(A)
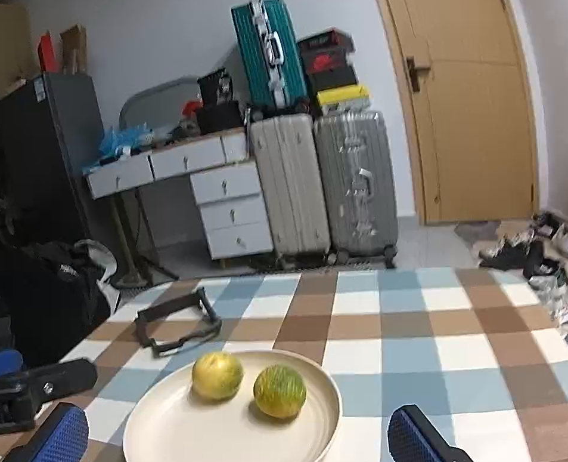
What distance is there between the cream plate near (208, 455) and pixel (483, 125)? Roughly 9.5 feet in a straight line.
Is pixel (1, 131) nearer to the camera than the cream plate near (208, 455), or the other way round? The cream plate near (208, 455) is in front.
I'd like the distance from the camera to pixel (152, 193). About 8.2 feet.
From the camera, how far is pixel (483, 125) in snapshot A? Somewhere near 8.1 feet.
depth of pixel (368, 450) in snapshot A Close to 0.9 feet.
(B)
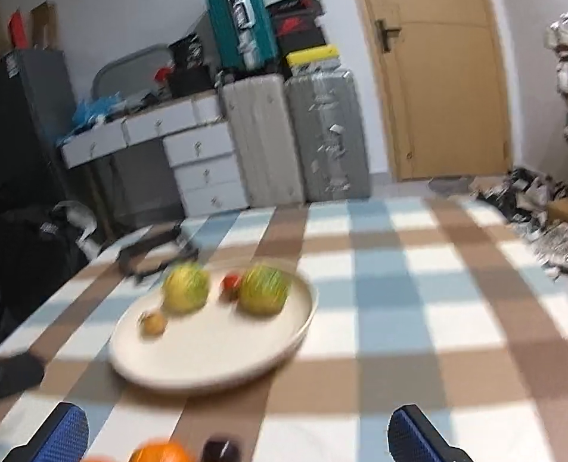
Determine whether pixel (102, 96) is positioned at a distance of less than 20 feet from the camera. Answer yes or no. yes
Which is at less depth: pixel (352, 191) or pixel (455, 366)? Closer: pixel (455, 366)
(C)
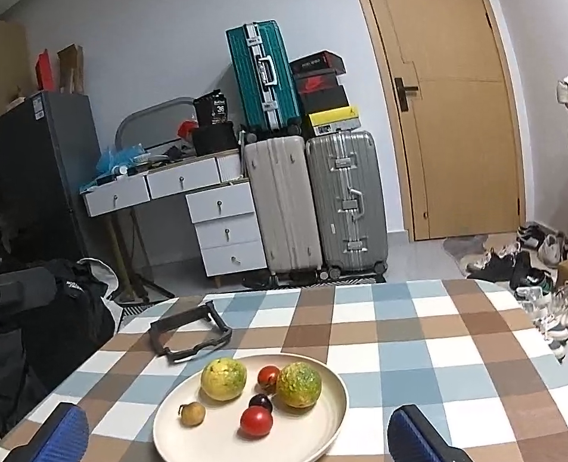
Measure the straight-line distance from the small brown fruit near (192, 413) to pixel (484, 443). That's roughly 1.0 feet.
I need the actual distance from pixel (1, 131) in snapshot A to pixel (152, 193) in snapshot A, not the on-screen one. I'd say 4.1 feet.
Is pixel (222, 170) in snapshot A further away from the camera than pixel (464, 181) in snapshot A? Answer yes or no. no
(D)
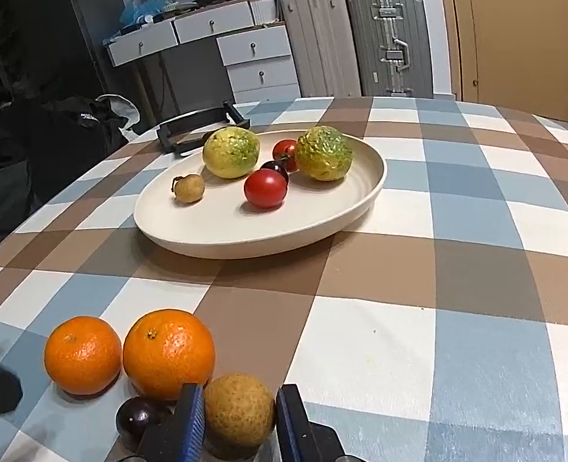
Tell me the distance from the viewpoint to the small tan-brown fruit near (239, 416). 0.4 feet, roughly.
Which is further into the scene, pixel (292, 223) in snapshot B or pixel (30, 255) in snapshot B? The more distant is pixel (30, 255) in snapshot B.
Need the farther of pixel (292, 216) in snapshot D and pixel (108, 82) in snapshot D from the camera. Pixel (108, 82) in snapshot D is more distant.
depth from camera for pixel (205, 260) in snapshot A Around 7.9 feet.
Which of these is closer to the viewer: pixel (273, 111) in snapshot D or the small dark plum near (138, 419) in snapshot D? Should be the small dark plum near (138, 419) in snapshot D.
